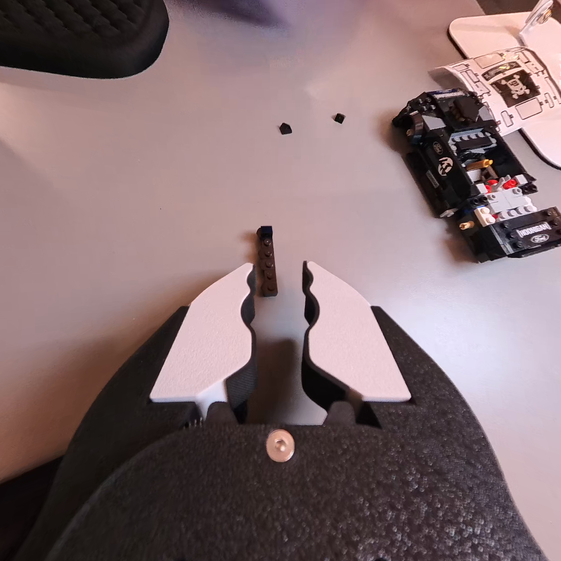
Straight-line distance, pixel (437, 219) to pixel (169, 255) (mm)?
213 mm
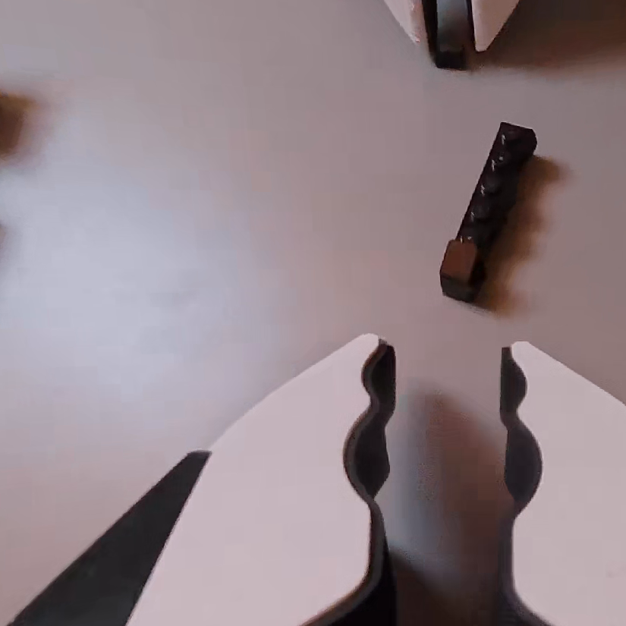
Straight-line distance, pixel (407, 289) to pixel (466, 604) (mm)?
81 mm
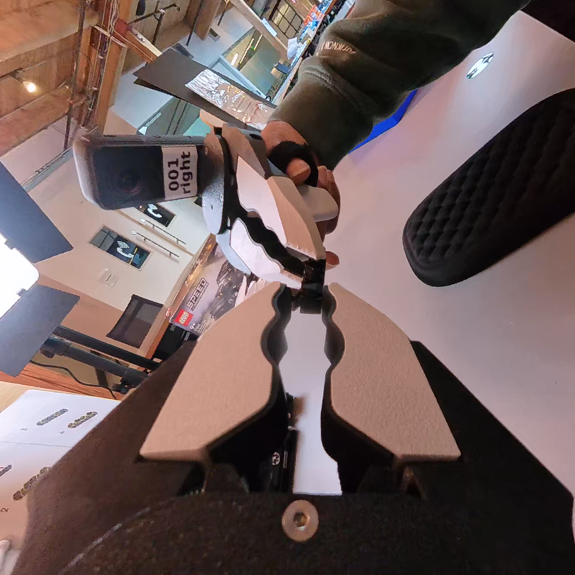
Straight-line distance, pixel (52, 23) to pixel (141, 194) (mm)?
5468 mm
